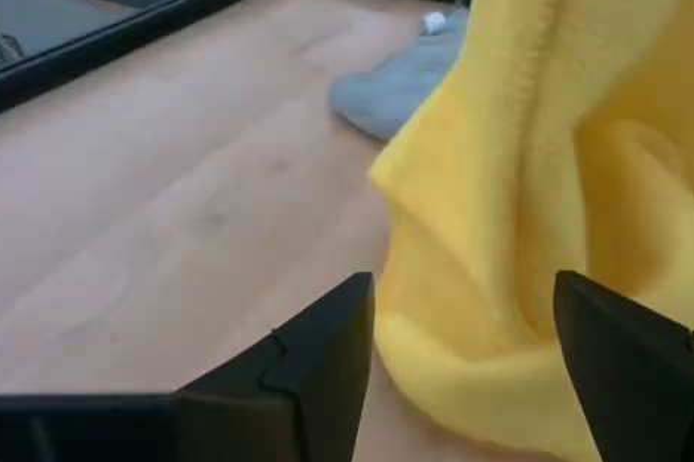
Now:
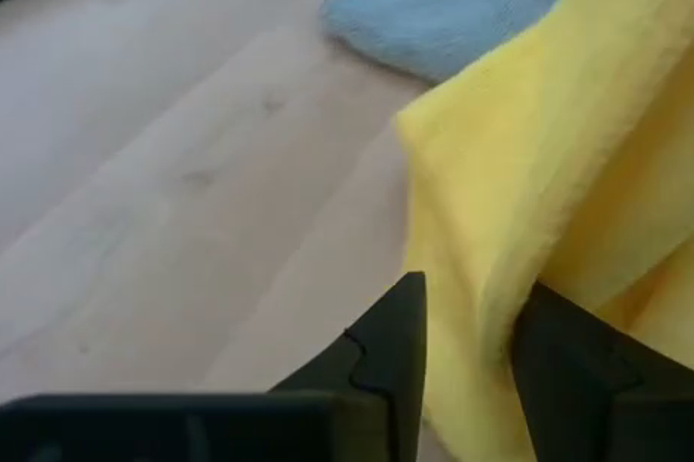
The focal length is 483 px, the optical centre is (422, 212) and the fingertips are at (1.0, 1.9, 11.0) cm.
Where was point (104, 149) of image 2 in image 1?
[142, 195]
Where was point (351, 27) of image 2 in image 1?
[345, 105]
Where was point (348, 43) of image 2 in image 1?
[347, 118]
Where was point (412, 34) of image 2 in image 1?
[400, 112]
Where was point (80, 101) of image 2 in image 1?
[128, 158]
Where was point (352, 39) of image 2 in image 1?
[347, 114]
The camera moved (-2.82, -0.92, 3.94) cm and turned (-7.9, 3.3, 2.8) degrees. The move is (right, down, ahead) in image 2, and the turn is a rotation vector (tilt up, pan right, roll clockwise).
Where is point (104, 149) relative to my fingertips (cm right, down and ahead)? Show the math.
Match in image 1: (142, 195)
Lens distortion: small
With the camera's turn undone = (142, 195) rotated by (7.9, -3.3, -2.8) degrees = (97, 141)
Disparity in y = 141 - 149 = -8 px, too small to triangulate
Depth: about 20.2 cm
Right of the camera: about -13.5 cm
Down from the camera: about -2.7 cm
From the fingertips = (right, down, depth) - fingertips = (-13.5, -2.7, 20.2) - (1.0, 1.9, 11.0) = (-14.5, -4.6, 9.2) cm
Is that point where the fingertips would close? no
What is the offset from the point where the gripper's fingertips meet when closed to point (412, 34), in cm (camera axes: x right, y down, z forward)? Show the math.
Match in image 1: (400, 112)
Lens distortion: small
With the camera's turn undone = (400, 112) rotated by (7.9, -3.3, -2.8) degrees = (364, 41)
Disparity in x = 364 - 412 = -48 px
Pixels from centre = 364 - 422 = -58 px
Depth = (focal length * move right - pixels from centre * move ahead) / disparity = (483 * (-2.82) - (-58) * 3.94) / (-48) = (-1362.06 - (-228.52)) / (-48) = -1133.54 / (-48) = 23.6 cm
Right of the camera = (x - centre x) * depth / focal length = (412 - 422) * 23.6 / 483 = -0.5 cm
Down from the camera = (y - centre y) * depth / focal length = (34 - 212) * 23.6 / 483 = -8.7 cm
From the fingertips = (right, down, depth) - fingertips = (-0.5, -8.7, 23.6) - (1.0, 1.9, 11.0) = (-1.5, -10.6, 12.6) cm
Is that point where the fingertips would close? no
